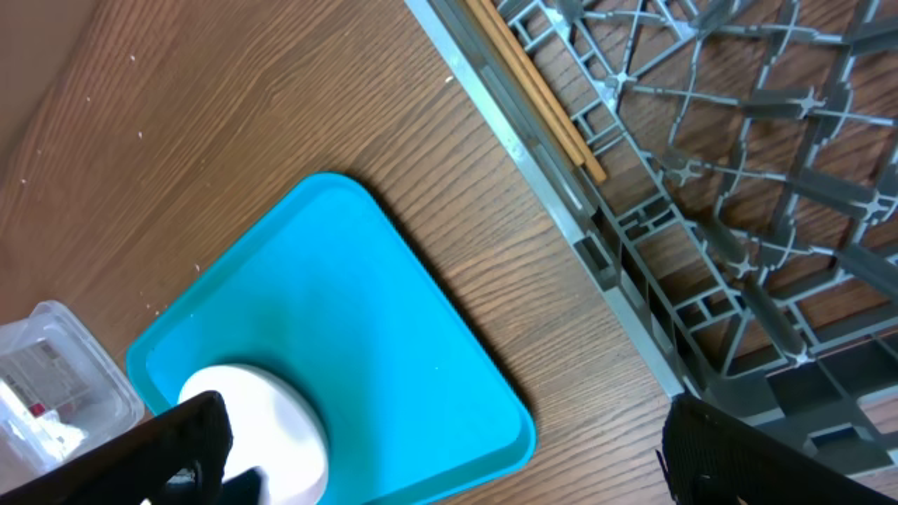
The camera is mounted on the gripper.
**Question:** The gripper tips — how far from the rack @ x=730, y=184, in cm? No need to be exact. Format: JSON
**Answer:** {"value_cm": 26}

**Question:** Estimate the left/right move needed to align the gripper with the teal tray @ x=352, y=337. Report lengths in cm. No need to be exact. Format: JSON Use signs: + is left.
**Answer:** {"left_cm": 9}

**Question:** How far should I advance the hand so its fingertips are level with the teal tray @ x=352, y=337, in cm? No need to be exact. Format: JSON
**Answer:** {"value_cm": 28}

